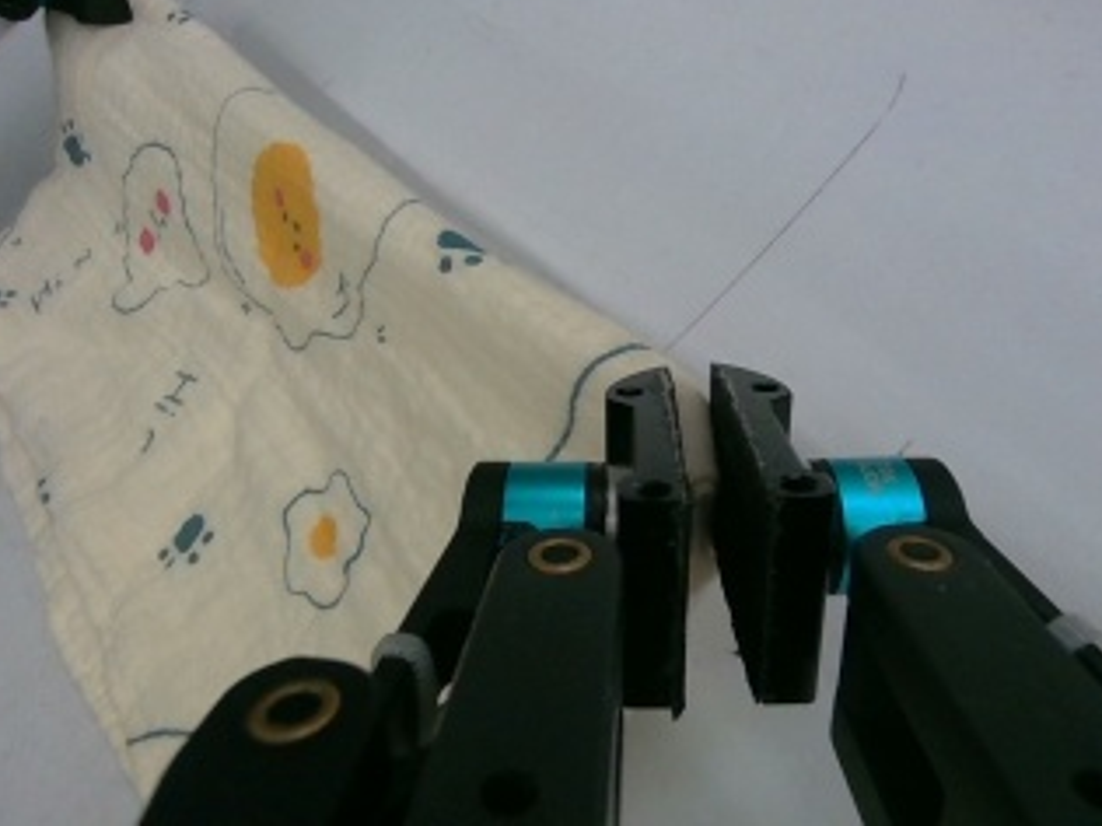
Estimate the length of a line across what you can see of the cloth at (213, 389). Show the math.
Real span ≈ 14.7 cm
Opposite edges: (50, 614), (378, 164)
Span in the image = √((378 − 50)² + (614 − 164)²) = 557 px
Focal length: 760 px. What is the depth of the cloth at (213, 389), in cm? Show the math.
Distance = focal length × real span / span in the image = 760 × 14.7 / 557 = 20.1 cm
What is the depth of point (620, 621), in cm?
6.4
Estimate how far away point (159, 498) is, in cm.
20.5
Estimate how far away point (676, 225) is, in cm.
18.9
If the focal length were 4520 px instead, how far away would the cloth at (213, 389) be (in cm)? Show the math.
Distance = focal length × real span / span in the image = 4520 × 14.7 / 557 = 119.3 cm
